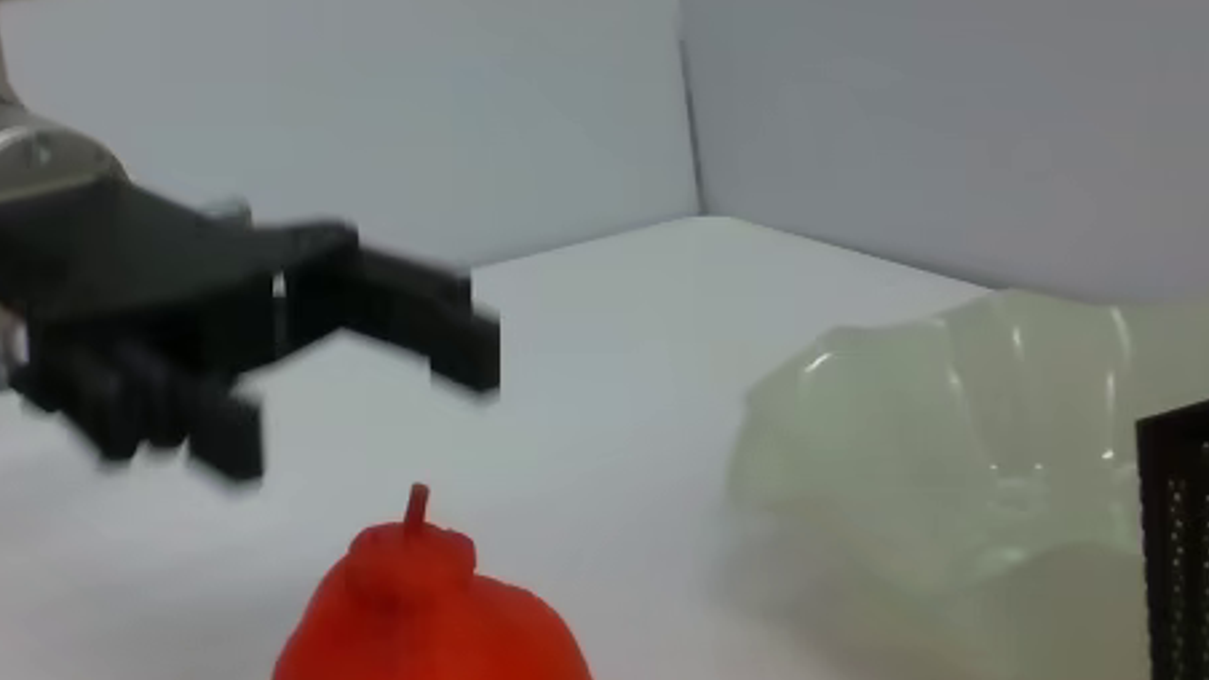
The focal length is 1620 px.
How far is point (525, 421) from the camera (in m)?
0.700
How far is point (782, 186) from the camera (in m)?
0.941
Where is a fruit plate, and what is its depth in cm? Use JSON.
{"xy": [961, 461], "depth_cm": 55.7}
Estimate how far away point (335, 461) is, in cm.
68.3
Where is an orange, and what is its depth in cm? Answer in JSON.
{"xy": [431, 662], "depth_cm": 38.8}
